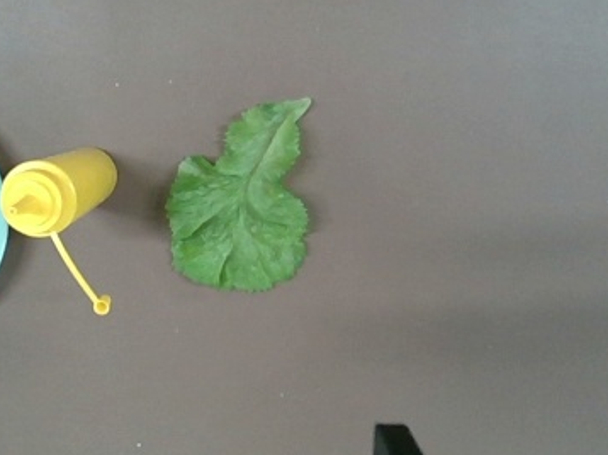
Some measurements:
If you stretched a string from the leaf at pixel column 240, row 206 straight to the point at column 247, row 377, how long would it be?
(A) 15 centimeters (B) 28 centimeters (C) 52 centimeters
A
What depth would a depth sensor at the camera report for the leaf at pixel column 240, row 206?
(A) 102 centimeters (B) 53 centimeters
B
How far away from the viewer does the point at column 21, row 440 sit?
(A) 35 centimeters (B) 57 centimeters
B
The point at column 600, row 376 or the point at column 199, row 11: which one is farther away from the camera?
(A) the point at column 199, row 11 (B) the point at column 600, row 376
B
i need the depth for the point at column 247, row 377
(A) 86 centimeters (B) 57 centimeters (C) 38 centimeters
B
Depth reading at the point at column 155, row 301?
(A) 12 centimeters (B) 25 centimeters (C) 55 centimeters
C
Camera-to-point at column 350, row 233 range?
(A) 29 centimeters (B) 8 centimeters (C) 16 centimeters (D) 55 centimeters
D
